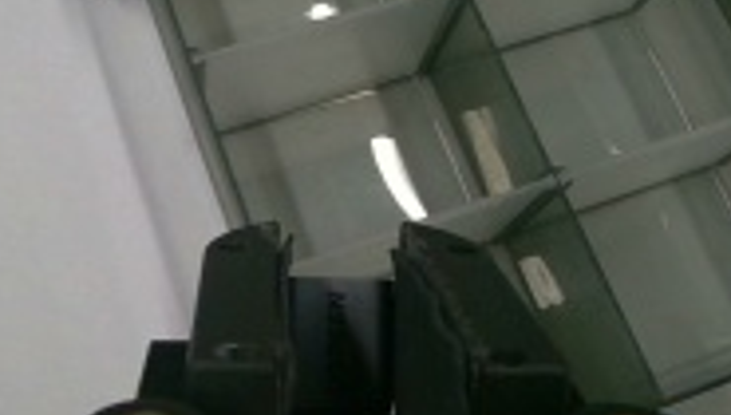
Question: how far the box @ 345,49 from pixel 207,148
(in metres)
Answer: about 0.04 metres

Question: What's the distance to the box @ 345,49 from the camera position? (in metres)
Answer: about 0.20 metres

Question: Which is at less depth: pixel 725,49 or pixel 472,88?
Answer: pixel 472,88

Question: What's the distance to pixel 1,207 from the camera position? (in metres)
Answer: about 0.20 metres

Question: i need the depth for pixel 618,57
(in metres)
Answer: about 0.24 metres

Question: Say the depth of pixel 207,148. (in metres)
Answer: about 0.18 metres

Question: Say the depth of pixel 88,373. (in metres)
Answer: about 0.19 metres

